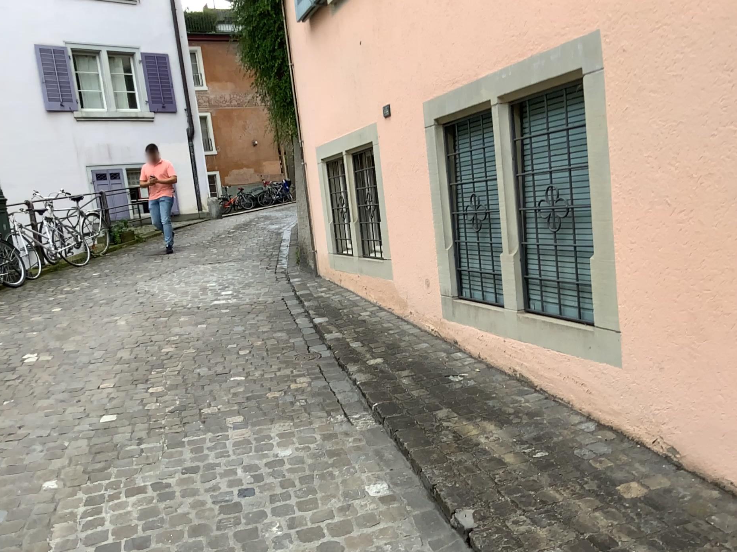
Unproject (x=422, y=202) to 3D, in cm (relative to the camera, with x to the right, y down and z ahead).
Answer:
(36, -49, 420)

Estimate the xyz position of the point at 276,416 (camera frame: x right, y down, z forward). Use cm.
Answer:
(-48, 74, 330)

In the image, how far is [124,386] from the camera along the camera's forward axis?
3.85m

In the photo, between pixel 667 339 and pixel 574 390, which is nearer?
pixel 667 339

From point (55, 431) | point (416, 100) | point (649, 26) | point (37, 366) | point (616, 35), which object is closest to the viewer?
point (649, 26)

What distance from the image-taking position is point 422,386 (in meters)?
3.39

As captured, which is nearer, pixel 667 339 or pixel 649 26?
pixel 649 26

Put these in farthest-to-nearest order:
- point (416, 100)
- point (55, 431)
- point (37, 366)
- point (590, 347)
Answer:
1. point (37, 366)
2. point (416, 100)
3. point (55, 431)
4. point (590, 347)

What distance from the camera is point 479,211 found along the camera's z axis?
374cm

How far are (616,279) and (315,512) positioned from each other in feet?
5.05

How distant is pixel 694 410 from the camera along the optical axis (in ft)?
7.80

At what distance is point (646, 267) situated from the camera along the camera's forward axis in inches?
97.8

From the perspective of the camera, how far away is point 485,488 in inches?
94.8

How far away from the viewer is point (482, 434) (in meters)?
2.81

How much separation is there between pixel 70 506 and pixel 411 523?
4.54 ft

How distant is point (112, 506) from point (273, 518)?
69 cm

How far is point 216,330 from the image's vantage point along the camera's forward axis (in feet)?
16.3

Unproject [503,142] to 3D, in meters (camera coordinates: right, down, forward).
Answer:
(0.70, -0.69, 3.29)

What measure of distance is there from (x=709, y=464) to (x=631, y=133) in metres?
1.27

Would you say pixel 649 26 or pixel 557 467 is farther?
pixel 557 467

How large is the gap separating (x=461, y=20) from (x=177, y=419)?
2.62m

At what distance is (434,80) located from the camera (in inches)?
150

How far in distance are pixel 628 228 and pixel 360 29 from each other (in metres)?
3.01
